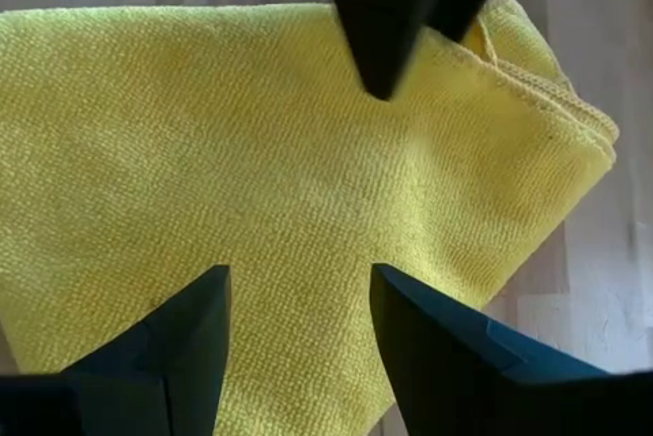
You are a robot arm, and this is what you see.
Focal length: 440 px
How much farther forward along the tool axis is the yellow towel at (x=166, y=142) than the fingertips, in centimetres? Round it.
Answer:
5
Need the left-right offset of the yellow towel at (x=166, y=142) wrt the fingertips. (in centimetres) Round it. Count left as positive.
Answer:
4
